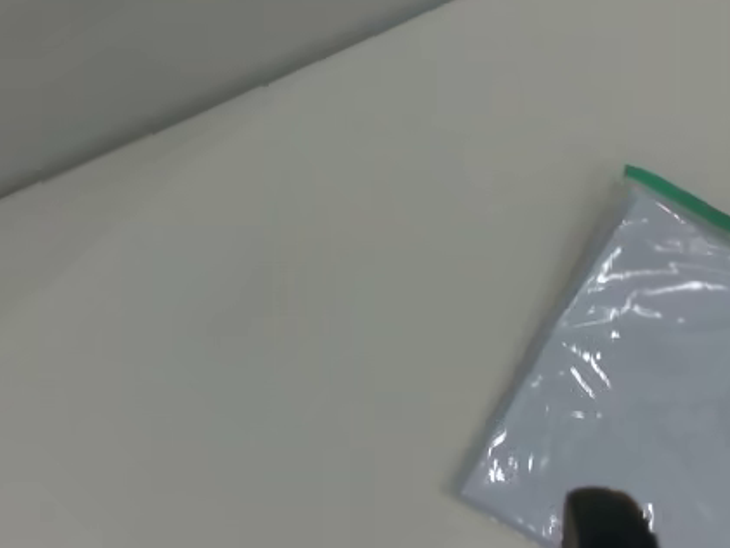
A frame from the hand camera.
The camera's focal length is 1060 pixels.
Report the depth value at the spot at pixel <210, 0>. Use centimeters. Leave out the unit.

55.9

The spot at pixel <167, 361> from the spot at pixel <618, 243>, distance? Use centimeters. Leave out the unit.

28.1

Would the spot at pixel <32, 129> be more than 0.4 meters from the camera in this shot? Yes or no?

Yes.

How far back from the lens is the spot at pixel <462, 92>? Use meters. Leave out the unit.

0.692

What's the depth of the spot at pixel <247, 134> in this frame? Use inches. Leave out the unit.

27.1

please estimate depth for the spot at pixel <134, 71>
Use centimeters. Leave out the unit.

58.5

